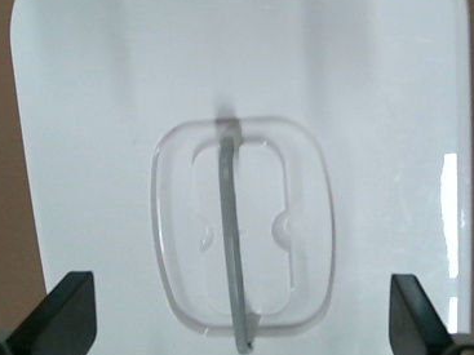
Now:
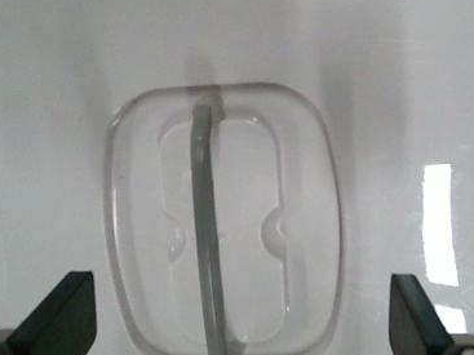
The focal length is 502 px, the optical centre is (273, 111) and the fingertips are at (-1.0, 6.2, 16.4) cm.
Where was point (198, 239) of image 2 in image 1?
[224, 235]
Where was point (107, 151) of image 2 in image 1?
[153, 168]
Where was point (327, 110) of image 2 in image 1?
[321, 137]
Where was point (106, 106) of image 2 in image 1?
[152, 134]
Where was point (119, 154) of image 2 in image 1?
[162, 170]
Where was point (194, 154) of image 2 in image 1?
[221, 172]
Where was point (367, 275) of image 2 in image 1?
[353, 263]
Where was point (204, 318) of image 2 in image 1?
[229, 294]
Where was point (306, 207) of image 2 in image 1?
[306, 210]
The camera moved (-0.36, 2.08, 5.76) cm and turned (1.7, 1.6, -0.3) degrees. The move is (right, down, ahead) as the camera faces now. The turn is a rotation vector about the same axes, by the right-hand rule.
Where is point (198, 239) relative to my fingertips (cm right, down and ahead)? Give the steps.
Same point in image 1: (224, 235)
Lens distortion: small
With the camera's turn undone = (224, 235) rotated by (-1.7, -1.6, 0.3) degrees = (209, 251)
Disparity in y = 251 - 239 = 12 px
Pixels from centre = 251 - 111 = 140 px
Depth = (focal length * move down - pixels from centre * move ahead) / disparity = (502 * 2.08 - 140 * 5.76) / 12 = (1044.16 - 806.4) / 12 = 237.76 / 12 = 19.8 cm
Right of the camera = (x - centre x) * depth / focal length = (198 - 273) * 19.8 / 502 = -3.0 cm
Down from the camera = (y - centre y) * depth / focal length = (239 - 111) * 19.8 / 502 = 5.0 cm
From the fingertips = (right, down, depth) - fingertips = (-3.0, 5.0, 19.8) - (-1.0, 6.2, 16.4) = (-2.0, -1.2, 3.4) cm
Is that point where the fingertips would close? no
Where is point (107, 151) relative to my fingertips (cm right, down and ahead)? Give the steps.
Same point in image 1: (153, 168)
Lens distortion: small
With the camera's turn undone = (153, 168) rotated by (-1.7, -1.6, 0.3) degrees = (137, 183)
Disparity in y = 183 - 151 = 32 px
Pixels from centre = 183 - 111 = 72 px
Depth = (focal length * move down - pixels from centre * move ahead) / disparity = (502 * 2.08 - 72 * 5.76) / 32 = (1044.16 - 414.72) / 32 = 629.44 / 32 = 19.7 cm
Right of the camera = (x - centre x) * depth / focal length = (107 - 273) * 19.7 / 502 = -6.5 cm
Down from the camera = (y - centre y) * depth / focal length = (151 - 111) * 19.7 / 502 = 1.6 cm
From the fingertips = (right, down, depth) - fingertips = (-6.5, 1.6, 19.7) - (-1.0, 6.2, 16.4) = (-5.5, -4.6, 3.3) cm
Is that point where the fingertips would close? no
